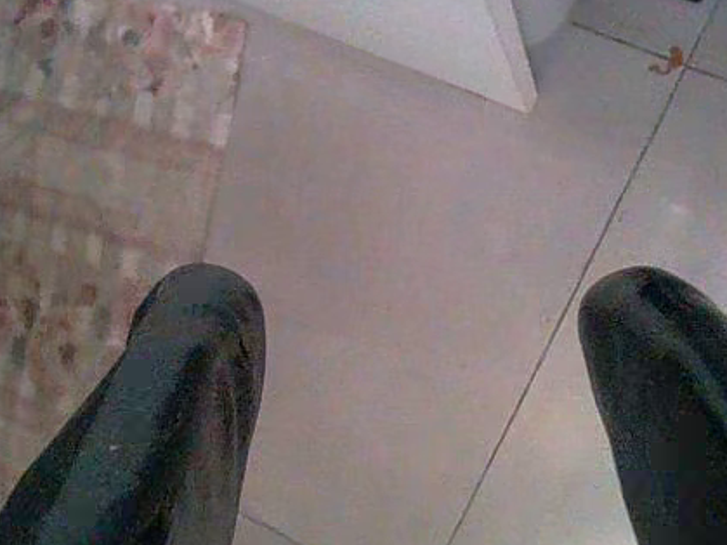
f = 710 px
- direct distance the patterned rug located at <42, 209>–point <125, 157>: 127 millimetres.
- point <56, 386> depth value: 813 millimetres.
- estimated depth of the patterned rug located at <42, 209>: 815 millimetres.
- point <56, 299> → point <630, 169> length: 631 millimetres.
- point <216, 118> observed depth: 739 millimetres.
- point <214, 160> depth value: 739 millimetres.
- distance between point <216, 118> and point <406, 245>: 249 millimetres.
